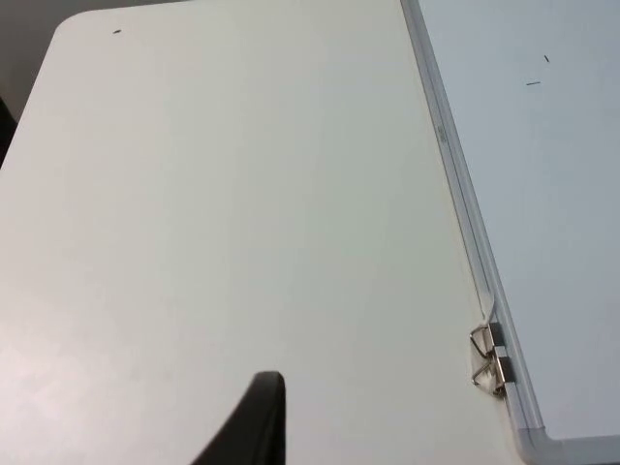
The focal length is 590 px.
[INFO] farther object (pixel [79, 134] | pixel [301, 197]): pixel [79, 134]
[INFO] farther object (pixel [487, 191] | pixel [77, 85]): pixel [77, 85]
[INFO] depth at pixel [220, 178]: 55 cm
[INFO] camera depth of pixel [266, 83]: 63 cm
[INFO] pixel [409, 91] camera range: 60 cm
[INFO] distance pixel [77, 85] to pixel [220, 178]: 24 cm
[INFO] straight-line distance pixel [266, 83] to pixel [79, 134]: 20 cm
